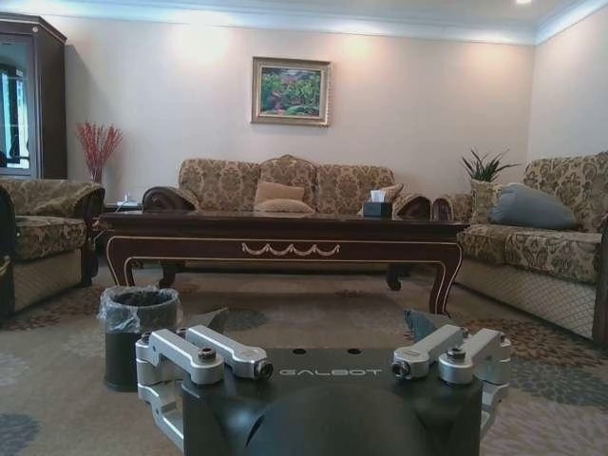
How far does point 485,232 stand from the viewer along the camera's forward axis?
7.365ft

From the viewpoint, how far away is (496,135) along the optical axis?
4.007 metres

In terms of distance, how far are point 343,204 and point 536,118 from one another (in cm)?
236.7

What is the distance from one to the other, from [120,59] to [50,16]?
74.0 centimetres

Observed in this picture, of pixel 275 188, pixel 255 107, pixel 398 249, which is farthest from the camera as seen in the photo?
pixel 255 107

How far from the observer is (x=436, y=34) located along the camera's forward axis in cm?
387.5

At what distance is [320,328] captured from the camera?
1.751 m

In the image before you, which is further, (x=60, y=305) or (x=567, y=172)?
(x=567, y=172)

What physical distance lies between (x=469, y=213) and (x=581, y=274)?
1171 mm

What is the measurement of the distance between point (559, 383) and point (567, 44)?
3.710 meters

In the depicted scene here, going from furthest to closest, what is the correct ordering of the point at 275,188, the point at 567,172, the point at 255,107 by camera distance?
the point at 255,107 > the point at 275,188 > the point at 567,172

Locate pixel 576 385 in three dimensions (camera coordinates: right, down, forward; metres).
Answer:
(0.933, 0.520, 1.242)

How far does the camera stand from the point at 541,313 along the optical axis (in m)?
1.834

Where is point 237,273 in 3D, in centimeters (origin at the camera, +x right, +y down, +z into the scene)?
(-49.9, 33.9, 299.5)

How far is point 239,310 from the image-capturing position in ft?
6.544

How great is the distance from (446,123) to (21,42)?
405.7 centimetres

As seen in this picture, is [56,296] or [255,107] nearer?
[56,296]

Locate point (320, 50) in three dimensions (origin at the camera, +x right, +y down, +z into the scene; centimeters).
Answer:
(22.0, -185.0, 379.7)

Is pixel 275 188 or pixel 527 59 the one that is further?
pixel 527 59

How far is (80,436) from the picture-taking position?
2.990ft

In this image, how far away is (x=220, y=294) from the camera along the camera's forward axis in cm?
230.3

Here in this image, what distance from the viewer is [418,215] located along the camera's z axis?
3.014m

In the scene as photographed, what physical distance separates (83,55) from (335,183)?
109.67 inches
